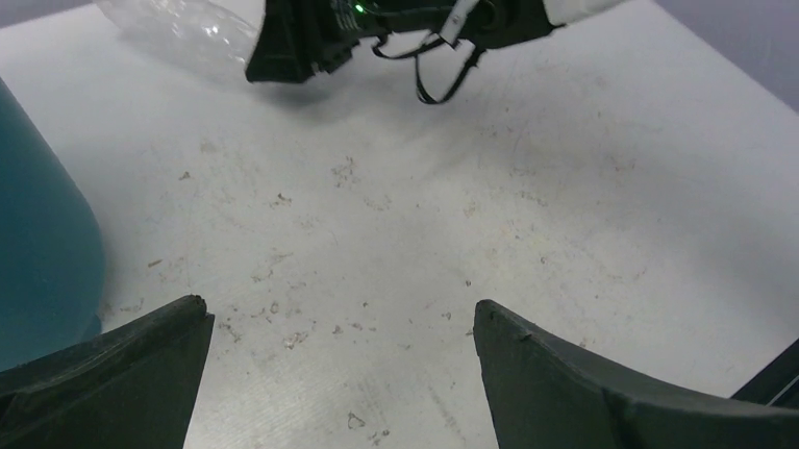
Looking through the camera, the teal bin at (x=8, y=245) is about 0.233 meters away.
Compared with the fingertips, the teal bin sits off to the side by 0.176 meters to the left.
